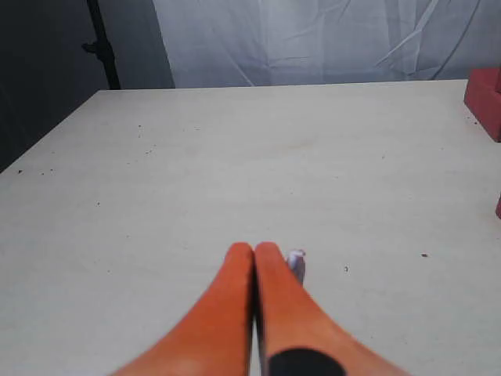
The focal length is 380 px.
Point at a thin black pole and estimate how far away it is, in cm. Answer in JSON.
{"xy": [102, 48], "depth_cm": 71.8}
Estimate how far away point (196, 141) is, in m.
0.53
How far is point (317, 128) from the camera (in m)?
0.53
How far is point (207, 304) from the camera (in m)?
0.08
